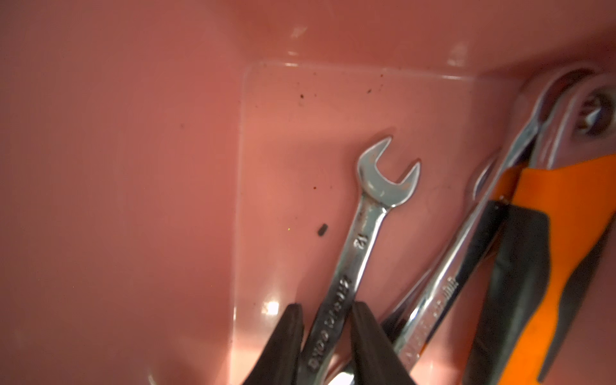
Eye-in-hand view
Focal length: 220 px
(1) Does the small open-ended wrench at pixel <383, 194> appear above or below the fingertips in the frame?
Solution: above
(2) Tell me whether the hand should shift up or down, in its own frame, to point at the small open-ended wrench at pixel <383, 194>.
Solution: up
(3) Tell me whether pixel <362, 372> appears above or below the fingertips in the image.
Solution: below
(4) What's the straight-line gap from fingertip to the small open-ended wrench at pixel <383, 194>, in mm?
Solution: ~58 mm
